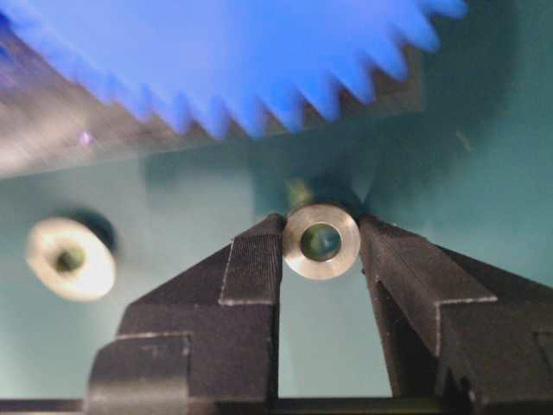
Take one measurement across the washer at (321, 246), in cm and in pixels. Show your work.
Actual size ≈ 2.3 cm
Endpoints: (321, 204), (321, 279)
Size in pixels = 279 - 204 = 75 px
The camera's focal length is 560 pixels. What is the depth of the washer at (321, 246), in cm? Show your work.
Distance from the camera = focal length * actual size / size in pixels = 560 * 2.3 / 75 = 17.2 cm
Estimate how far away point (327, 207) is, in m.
0.164
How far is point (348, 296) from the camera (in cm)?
18.8
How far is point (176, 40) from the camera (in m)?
0.094
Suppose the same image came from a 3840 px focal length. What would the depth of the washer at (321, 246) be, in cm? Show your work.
Distance from the camera = focal length * actual size / size in pixels = 3840 * 2.3 / 75 = 117.8 cm
